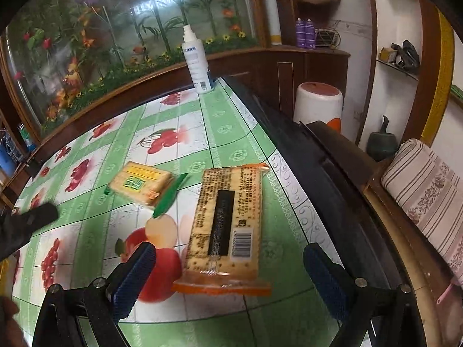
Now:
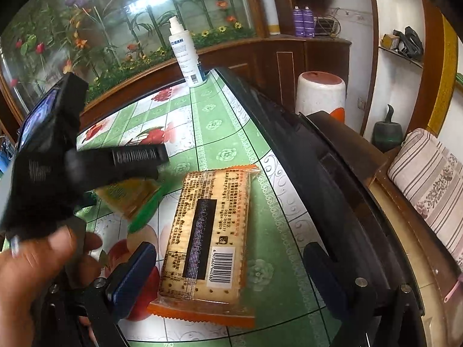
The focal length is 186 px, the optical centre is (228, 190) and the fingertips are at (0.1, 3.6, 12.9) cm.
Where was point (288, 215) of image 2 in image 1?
[293, 204]
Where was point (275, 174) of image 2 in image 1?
[281, 170]
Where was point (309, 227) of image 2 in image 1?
[310, 211]
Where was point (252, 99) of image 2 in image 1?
[259, 107]
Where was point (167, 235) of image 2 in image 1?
[189, 221]
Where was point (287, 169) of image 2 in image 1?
[291, 166]
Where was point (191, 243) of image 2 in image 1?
[214, 226]
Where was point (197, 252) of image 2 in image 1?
[220, 233]
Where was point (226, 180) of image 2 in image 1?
[242, 175]
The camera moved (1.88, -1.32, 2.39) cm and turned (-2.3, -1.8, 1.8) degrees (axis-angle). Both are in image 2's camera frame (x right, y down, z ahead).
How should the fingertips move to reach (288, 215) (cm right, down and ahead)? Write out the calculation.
Match in image 1: (293, 204)
Lens distortion: small
With the camera's turn undone = (293, 204) rotated by (2.3, 1.8, -1.8) degrees = (300, 194)
Parallax in y = 194 - 215 = -21 px
Pixels from centre = 194 - 190 = 4 px
Depth = (focal length × move down - pixels from centre × move ahead) / parallax = (186 × (-1.32) - 4 × 2.39) / (-21) = (-245.52 - 9.56) / (-21) = -255.08 / (-21) = 12.1 cm
Right of the camera ≈ 4.1 cm
Down from the camera ≈ 1.7 cm
From the fingertips = (right, down, depth) - fingertips = (4.1, 1.7, 12.1) - (0.1, 3.6, 12.9) = (4.0, -1.9, -0.8) cm
Between the fingers? no
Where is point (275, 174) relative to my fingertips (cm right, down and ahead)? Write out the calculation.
Match in image 1: (281, 170)
Lens distortion: too large to triangulate
Estimated depth ≈ 14.7 cm
Right of the camera = (x - centre x) × depth / focal length = (275 - 228) × 14.7 / 186 = 3.7 cm
Down from the camera = (y - centre y) × depth / focal length = (174 - 190) × 14.7 / 186 = -1.3 cm
From the fingertips = (right, down, depth) - fingertips = (3.7, -1.3, 14.7) - (0.1, 3.6, 12.9) = (3.6, -4.9, 1.8) cm
Between the fingers? no
